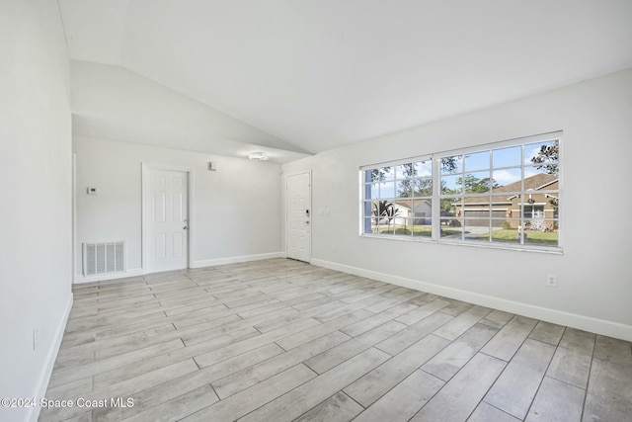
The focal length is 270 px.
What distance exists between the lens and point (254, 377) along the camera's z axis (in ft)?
6.34

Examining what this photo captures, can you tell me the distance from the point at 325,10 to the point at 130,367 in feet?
11.1

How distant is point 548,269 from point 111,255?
20.7 ft

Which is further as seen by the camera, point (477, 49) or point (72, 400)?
point (477, 49)

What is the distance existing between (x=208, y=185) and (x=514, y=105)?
5314mm

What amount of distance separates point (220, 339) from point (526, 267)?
3.37m

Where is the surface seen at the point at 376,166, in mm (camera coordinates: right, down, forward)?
(1054, -771, 4605)

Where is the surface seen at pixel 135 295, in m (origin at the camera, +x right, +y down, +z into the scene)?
(-2.52, 1.19, 3.72)

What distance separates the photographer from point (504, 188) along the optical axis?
10.7ft

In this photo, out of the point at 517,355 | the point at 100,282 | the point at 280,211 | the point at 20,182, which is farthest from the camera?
the point at 280,211

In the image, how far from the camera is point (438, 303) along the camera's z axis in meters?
3.40

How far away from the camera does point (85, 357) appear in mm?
2188

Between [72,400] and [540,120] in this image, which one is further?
[540,120]

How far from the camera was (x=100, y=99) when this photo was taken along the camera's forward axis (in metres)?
3.65

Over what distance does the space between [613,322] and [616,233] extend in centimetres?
85

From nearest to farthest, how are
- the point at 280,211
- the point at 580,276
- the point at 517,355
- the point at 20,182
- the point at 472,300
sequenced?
1. the point at 20,182
2. the point at 517,355
3. the point at 580,276
4. the point at 472,300
5. the point at 280,211

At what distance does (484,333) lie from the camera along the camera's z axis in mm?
2613

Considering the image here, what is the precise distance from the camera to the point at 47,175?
2117 mm

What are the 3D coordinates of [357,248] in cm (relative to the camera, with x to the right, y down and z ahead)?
(77, 69, 489)

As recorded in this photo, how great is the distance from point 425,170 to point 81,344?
176 inches

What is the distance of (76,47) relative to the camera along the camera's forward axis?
334cm

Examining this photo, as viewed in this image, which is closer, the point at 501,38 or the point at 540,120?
the point at 501,38

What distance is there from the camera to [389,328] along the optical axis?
2.70 m
